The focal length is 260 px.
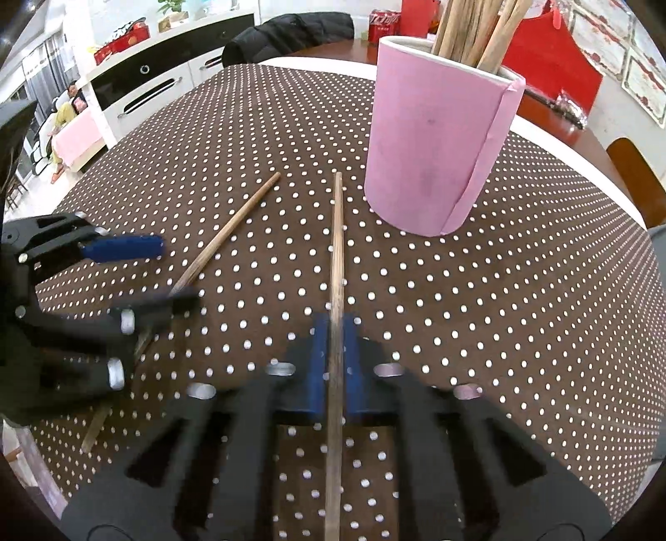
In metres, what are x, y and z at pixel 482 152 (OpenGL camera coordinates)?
(0.073, 0.051, -0.104)

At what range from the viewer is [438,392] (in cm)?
6.8

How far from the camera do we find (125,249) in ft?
0.393

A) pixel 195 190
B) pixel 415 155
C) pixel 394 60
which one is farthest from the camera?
pixel 195 190

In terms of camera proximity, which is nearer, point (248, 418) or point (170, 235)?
point (248, 418)

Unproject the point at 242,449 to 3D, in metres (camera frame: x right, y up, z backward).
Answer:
(-0.022, -0.046, -0.045)

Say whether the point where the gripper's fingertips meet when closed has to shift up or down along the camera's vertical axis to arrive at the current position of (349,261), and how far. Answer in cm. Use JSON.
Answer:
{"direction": "up", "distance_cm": 3.4}

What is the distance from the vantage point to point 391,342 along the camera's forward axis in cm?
12.3

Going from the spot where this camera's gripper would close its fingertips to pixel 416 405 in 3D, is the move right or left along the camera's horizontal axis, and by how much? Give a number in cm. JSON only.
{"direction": "right", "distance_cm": 2.2}

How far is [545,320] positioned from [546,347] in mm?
19

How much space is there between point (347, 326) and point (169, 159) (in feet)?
0.805

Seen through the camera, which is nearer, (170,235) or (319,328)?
(319,328)

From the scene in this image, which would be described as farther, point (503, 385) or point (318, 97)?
point (318, 97)

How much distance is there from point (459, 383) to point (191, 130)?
343mm

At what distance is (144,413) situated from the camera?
3.71 inches

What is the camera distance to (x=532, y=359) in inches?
4.36

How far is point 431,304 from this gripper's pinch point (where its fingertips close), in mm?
54

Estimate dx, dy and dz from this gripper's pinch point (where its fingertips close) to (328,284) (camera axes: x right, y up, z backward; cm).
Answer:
(-0.4, 2.1, -1.2)

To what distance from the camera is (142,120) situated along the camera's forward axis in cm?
71.2

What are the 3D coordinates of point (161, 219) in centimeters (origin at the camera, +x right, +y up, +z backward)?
(-13.8, 3.0, -17.0)

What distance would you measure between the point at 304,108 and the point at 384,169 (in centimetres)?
17.5

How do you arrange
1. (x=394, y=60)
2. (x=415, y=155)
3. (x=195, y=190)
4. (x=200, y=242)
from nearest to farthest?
(x=394, y=60)
(x=415, y=155)
(x=200, y=242)
(x=195, y=190)

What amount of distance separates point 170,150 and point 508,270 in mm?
331

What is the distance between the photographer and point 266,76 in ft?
1.062

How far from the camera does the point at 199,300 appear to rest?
13.5cm

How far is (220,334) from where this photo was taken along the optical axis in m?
0.124

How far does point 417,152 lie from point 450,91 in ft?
0.124
